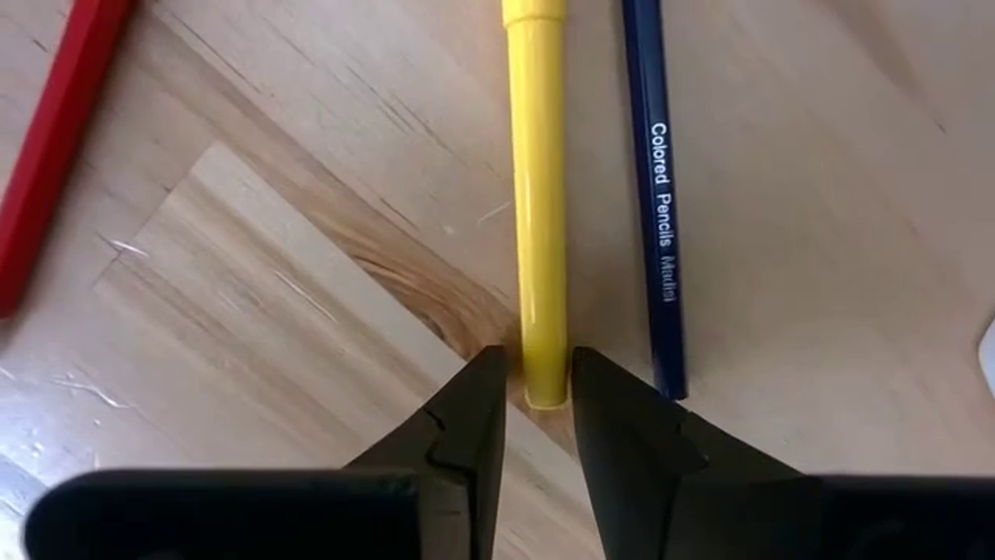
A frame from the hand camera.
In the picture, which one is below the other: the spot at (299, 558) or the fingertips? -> the spot at (299, 558)
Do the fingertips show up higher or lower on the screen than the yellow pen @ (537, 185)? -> lower
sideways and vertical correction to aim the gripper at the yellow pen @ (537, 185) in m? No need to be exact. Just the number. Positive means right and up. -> [0.00, 0.04]
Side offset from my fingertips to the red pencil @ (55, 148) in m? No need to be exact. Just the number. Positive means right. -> -0.10
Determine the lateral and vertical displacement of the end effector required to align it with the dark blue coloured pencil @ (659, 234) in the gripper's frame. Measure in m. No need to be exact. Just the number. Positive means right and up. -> [0.02, 0.03]
